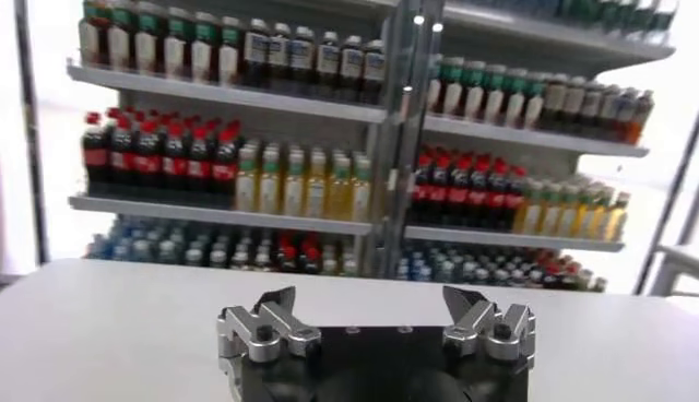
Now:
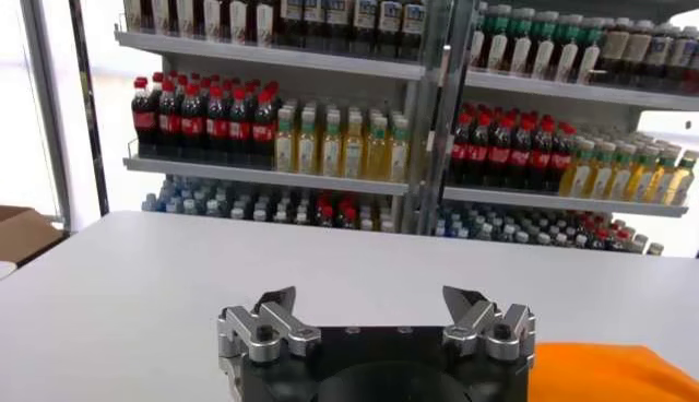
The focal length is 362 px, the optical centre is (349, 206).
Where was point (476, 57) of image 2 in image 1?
[434, 103]
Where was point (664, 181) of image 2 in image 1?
[604, 219]
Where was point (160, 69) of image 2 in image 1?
[115, 105]
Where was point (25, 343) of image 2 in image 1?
out of view
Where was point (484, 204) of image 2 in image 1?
[444, 243]
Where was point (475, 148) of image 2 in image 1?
[435, 188]
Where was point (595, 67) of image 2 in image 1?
[539, 115]
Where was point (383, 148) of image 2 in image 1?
[346, 187]
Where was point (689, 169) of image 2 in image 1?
[623, 208]
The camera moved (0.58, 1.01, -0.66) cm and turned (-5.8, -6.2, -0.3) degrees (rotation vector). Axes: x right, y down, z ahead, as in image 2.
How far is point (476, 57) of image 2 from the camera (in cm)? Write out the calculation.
Same point in image 1: (434, 103)
Lens distortion: small
Without the rotation = (434, 103) rotated by (5.8, 6.2, 0.3) degrees = (481, 58)
Disparity in x = 481 - 476 = 5 px, too small to triangulate
Depth ~ 108.8 cm
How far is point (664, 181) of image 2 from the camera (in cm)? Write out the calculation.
Same point in image 1: (604, 219)
Lens distortion: small
Without the rotation = (604, 219) rotated by (5.8, 6.2, 0.3) degrees = (668, 183)
Disparity in x = 668 - 664 = 4 px, too small to triangulate
Depth ~ 120.9 cm
